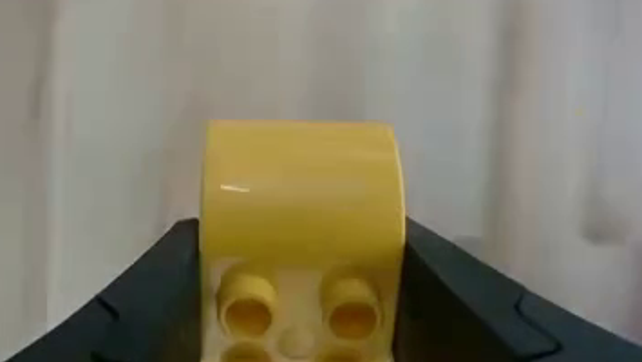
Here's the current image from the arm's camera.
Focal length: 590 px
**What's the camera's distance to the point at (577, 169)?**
259 mm

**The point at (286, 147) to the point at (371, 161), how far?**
13 mm

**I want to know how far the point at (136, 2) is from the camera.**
221 mm

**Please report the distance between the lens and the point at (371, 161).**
93 mm

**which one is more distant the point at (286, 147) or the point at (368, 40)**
The point at (368, 40)

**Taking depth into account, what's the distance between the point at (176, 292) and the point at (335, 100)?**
173 mm

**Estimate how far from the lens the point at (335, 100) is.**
239 mm

